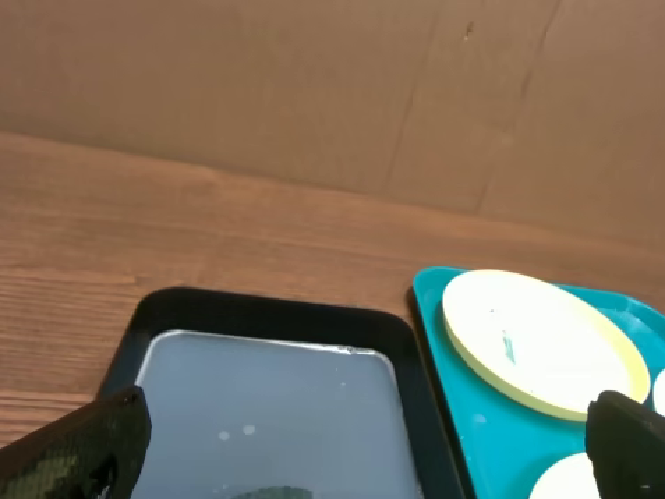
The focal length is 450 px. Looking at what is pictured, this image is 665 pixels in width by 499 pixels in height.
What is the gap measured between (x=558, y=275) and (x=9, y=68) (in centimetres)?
68.2

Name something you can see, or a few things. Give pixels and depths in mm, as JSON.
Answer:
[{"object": "yellow-green rimmed plate", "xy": [543, 340], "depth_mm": 407}, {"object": "turquoise tray", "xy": [432, 340], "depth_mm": 363}, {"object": "wood counter", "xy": [89, 222], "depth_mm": 433}, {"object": "black-edged tray", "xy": [271, 403], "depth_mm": 289}]

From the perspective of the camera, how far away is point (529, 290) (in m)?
0.457

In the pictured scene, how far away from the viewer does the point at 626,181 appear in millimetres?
647

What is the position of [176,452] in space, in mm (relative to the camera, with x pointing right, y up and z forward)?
(-84, -110, 250)

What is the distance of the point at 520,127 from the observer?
23.48 inches

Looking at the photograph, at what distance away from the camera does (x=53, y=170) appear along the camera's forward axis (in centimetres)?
50.2

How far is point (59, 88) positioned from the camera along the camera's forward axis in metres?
0.546

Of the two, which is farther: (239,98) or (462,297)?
(239,98)

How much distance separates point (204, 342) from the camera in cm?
32.1

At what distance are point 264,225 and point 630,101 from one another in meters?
0.522

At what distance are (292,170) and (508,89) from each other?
0.991 feet

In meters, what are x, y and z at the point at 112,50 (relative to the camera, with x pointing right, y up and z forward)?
(-0.247, 0.224, 0.529)

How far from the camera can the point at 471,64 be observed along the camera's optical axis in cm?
55.4

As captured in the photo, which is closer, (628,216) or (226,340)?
(226,340)

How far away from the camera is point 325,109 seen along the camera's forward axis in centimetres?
57.2

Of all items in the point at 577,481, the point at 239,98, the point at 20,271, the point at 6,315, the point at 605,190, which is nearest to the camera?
the point at 577,481

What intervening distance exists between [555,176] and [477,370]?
1.343 feet
